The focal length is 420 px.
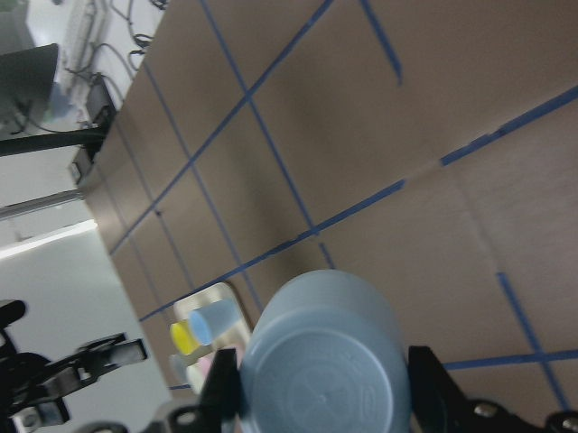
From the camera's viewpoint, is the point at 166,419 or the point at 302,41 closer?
the point at 166,419

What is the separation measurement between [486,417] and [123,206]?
3.928ft

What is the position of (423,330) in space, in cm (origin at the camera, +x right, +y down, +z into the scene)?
(17.3, 15.6, 55.8)

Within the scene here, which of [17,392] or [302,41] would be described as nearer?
[17,392]

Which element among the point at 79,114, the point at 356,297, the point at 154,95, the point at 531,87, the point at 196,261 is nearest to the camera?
the point at 356,297

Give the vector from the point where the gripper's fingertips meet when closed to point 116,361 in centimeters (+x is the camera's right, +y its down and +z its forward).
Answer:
(-17.5, 7.7, 22.7)

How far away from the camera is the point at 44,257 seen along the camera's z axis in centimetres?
233.9

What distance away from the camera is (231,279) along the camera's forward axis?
0.87 meters

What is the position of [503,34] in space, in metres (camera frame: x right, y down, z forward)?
(0.195, -0.167, 0.387)

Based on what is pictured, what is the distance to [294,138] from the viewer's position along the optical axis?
0.62m

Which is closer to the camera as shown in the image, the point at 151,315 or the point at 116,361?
the point at 116,361

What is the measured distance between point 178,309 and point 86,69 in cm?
74.0

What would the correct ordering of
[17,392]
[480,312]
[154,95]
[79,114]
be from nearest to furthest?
[17,392] < [480,312] < [154,95] < [79,114]

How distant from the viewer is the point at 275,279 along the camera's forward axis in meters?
0.76

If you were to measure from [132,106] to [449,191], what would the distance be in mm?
767

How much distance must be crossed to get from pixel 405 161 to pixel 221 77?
0.36 m

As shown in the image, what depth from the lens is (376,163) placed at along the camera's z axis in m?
0.53

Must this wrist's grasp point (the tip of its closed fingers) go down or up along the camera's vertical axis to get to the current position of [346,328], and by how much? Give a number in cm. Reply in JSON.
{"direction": "up", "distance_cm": 2.3}

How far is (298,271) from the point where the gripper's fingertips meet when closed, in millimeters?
550

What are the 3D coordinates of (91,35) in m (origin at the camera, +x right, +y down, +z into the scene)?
(-0.544, -0.481, 1.119)

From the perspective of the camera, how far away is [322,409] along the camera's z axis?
13.6cm

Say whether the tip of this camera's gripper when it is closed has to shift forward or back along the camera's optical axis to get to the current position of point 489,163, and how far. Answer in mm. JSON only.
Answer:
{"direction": "forward", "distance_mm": 272}

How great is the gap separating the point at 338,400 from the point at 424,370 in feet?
0.10

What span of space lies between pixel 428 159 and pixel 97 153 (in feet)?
3.34

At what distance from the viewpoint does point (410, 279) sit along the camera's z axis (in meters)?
0.55

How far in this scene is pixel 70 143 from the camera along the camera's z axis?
116.5cm

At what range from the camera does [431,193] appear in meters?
0.49
